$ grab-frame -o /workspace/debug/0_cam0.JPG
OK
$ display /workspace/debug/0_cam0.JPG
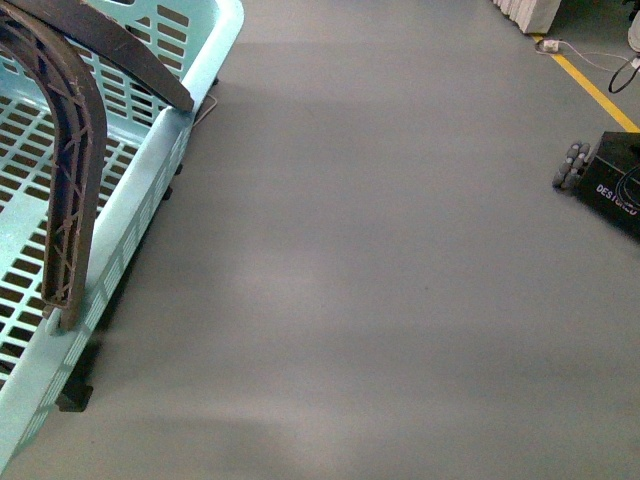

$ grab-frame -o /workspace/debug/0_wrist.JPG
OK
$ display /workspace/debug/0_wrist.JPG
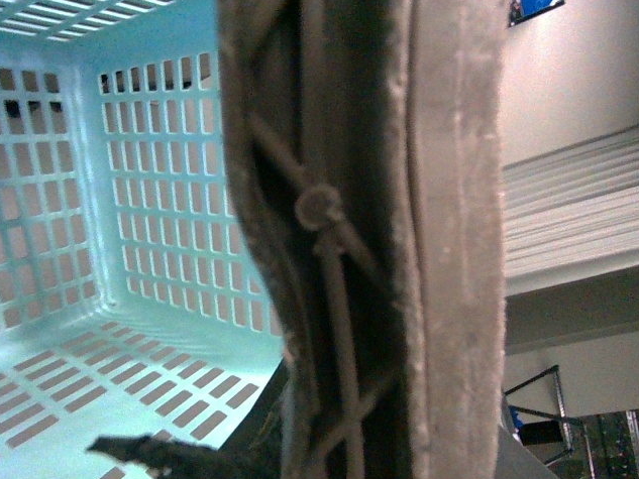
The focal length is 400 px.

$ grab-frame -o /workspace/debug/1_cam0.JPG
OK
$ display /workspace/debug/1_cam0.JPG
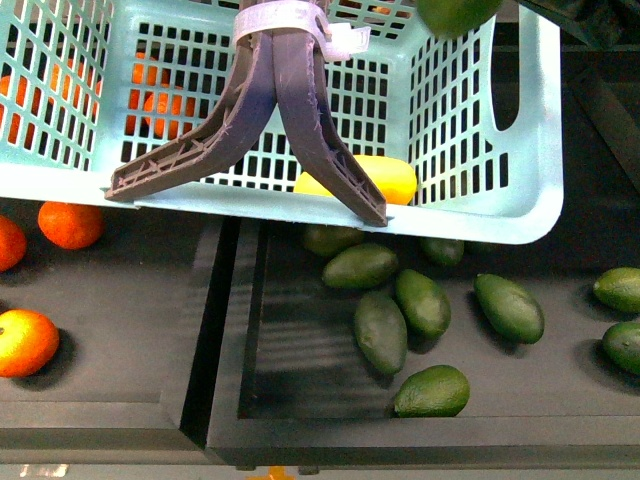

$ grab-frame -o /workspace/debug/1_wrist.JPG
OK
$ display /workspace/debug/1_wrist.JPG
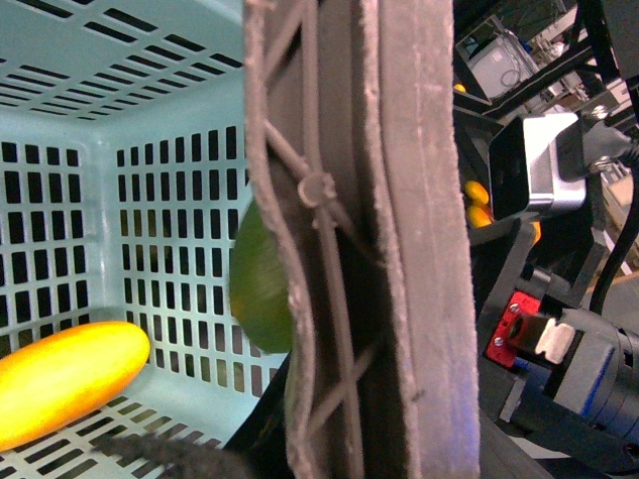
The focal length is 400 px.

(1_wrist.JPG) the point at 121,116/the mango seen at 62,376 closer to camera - The mango seen at 62,376.
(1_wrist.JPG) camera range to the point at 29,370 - 24.4 centimetres.
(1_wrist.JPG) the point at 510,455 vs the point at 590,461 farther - The point at 590,461.
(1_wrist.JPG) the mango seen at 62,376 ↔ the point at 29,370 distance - 1.8 centimetres.
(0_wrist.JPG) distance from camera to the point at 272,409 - 8.0 centimetres.
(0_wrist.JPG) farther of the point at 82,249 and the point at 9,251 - The point at 82,249.
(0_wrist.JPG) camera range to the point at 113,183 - 31.8 centimetres.
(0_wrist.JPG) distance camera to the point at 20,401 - 25.3 centimetres.
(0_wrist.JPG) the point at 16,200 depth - 27.3 centimetres.
